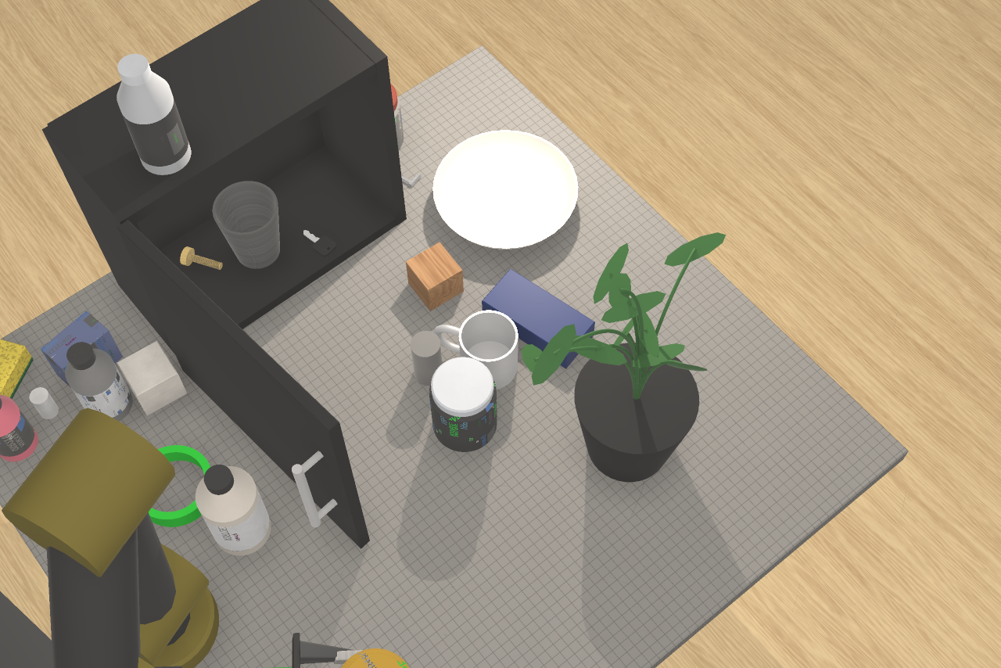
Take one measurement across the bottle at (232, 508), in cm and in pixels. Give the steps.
Real size ≈ 6.4 cm
Endpoints: (206, 523), (259, 494)
Apparent size = √((259 − 206)² + (523 − 494)²) = 60 px
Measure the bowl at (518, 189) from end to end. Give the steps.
Real size ≈ 19.0 cm
Endpoints: (433, 189), (577, 189)
Apparent size = 577 − 433 = 144 px
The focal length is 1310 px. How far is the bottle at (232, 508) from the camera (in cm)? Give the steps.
Distance = focal length × real size ÷ apparent size = 1310 × 6.4 ÷ 60 = 139.7 cm
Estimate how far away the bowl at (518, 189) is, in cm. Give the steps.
Distance = focal length × real size ÷ apparent size = 1310 × 19.0 ÷ 144 = 172.8 cm
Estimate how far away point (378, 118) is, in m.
1.558
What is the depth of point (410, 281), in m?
1.681
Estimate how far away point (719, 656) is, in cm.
233.1
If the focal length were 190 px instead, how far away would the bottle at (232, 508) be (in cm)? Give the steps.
Distance = focal length × real size ÷ apparent size = 190 × 6.4 ÷ 60 = 20.3 cm
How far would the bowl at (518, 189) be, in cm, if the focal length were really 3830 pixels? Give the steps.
Distance = focal length × real size ÷ apparent size = 3830 × 19.0 ÷ 144 = 505.3 cm
